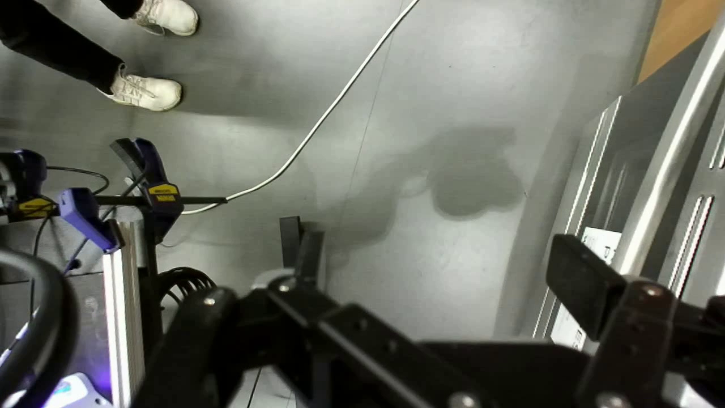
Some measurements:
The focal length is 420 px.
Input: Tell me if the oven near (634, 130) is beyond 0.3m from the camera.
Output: Yes.
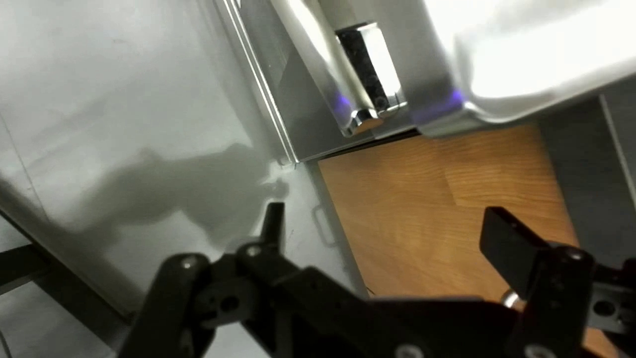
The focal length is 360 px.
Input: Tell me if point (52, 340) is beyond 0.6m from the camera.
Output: Yes.
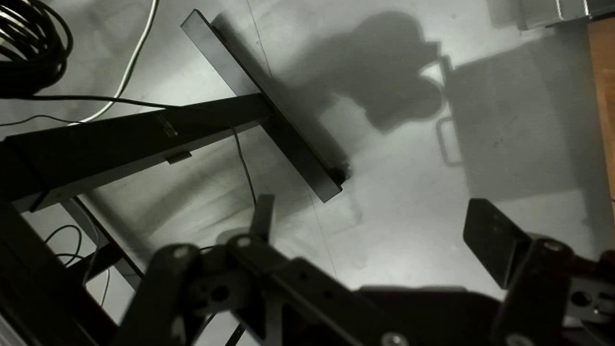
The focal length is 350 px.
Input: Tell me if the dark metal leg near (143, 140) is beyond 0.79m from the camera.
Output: No.
